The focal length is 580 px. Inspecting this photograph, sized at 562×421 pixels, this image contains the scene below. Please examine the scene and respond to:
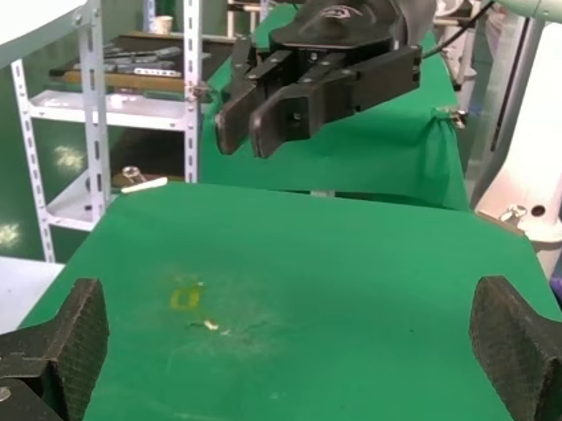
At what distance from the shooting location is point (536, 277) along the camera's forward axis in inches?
28.86

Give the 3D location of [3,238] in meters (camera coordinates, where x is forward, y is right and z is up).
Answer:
(2.112, -1.049, -0.107)

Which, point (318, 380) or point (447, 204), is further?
point (447, 204)

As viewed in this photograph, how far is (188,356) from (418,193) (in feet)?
3.039

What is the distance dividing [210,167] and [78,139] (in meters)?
1.739

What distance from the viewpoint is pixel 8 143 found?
9.186 feet

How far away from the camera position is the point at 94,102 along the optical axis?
0.754 meters

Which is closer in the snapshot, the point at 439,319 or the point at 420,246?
the point at 439,319

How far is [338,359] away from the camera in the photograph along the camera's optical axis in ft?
1.886

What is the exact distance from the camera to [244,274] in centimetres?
68.6

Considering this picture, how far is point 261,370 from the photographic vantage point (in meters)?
0.551

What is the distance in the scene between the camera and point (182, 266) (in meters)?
0.688

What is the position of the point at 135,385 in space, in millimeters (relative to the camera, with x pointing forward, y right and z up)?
(515, -134, -163)

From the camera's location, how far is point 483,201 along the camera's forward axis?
72.61 inches

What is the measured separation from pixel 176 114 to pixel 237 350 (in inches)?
37.16

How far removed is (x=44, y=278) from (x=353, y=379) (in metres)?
0.498

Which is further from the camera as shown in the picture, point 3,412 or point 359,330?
point 359,330

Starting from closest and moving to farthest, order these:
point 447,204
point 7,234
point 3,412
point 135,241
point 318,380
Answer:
point 3,412, point 318,380, point 135,241, point 447,204, point 7,234

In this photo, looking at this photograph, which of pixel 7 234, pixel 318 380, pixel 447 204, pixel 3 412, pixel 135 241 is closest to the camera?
pixel 3 412

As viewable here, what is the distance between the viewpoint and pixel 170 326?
59.1cm

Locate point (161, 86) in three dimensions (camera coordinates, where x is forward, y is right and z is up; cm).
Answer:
(146.8, -30.4, 31.1)

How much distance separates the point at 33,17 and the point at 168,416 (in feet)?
1.415

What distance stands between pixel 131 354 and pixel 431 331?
319mm
